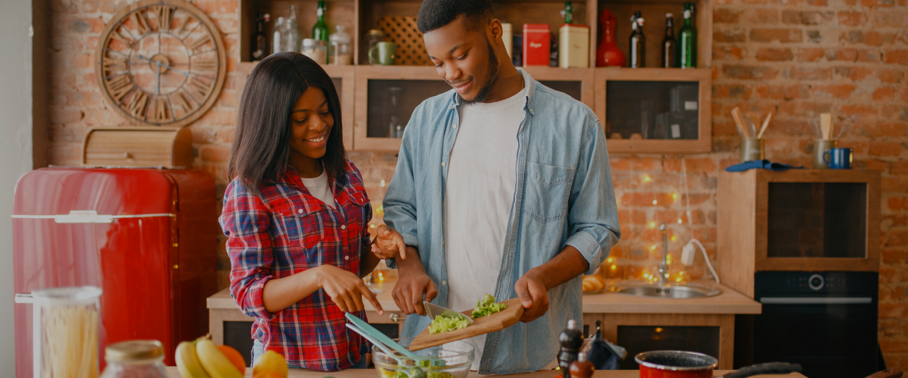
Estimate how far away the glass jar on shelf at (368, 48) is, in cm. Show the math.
Endpoints: (375, 29), (370, 64)
True size ≈ 16.8 cm
Size in the image = sqrt((375 - 370)^2 + (64 - 29)^2) = 35 px
Focal length ≈ 570 px
Depth = focal length * true size / size in the image = 570 * 16.8 / 35 = 273.6 cm
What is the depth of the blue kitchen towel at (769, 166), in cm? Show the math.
Endpoints: (725, 168), (804, 167)
True size ≈ 34.3 cm
Size in the image = sqrt((804 - 725)^2 + (168 - 167)^2) = 79 px
Depth = focal length * true size / size in the image = 570 * 34.3 / 79 = 247.5 cm
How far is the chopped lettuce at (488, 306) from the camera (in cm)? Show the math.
Endpoints: (471, 316), (505, 305)
True size ≈ 7.2 cm
Size in the image = sqrt((505 - 471)^2 + (316 - 305)^2) = 36 px
Depth = focal length * true size / size in the image = 570 * 7.2 / 36 = 114.0 cm
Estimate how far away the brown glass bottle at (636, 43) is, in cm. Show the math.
Endpoints: (636, 11), (636, 68)
True size ≈ 26.6 cm
Size in the image = 68 - 11 = 57 px
Depth = focal length * true size / size in the image = 570 * 26.6 / 57 = 266.0 cm
